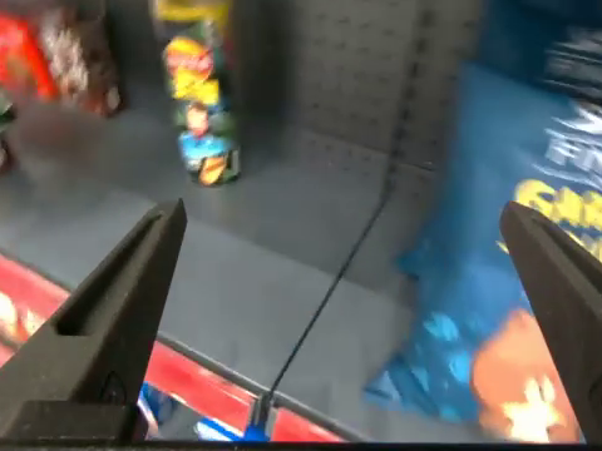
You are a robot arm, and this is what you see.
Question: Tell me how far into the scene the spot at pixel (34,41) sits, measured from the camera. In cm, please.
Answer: roughly 56.1 centimetres

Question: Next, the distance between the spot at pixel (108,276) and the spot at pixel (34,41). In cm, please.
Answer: roughly 62.3 centimetres

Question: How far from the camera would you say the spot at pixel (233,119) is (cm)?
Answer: roughly 45.0 centimetres

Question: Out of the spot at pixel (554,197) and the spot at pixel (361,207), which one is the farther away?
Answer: the spot at pixel (361,207)

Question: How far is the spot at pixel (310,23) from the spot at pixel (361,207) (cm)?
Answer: roughly 20.3 centimetres

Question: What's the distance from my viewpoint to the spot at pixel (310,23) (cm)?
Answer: roughly 41.7 centimetres

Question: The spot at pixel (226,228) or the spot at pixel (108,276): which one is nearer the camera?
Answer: the spot at pixel (108,276)

